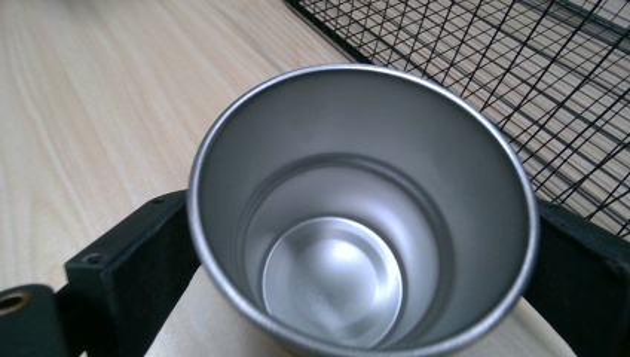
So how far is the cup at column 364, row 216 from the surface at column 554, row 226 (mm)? about 66 millimetres
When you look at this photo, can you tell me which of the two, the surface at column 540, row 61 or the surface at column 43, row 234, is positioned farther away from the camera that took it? the surface at column 540, row 61
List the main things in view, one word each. Cup, mesh, gripper, table
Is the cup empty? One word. Yes
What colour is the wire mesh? Black
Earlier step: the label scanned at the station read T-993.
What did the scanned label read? It read T-993
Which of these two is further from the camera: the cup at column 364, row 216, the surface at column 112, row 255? the cup at column 364, row 216
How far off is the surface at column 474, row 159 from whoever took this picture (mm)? about 86 millimetres
